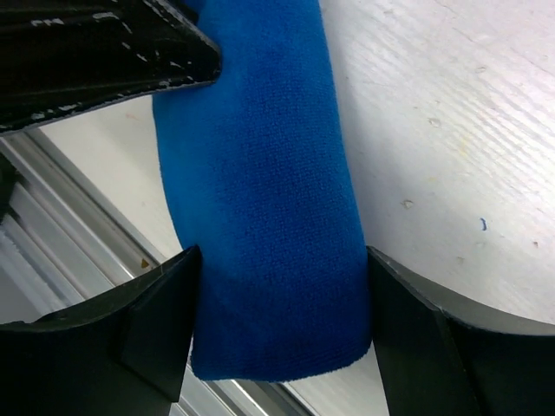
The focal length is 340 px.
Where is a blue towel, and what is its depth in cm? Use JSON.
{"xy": [258, 188], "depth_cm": 11.7}
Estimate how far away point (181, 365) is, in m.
0.113
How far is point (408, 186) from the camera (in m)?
0.149
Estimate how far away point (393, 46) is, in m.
0.144
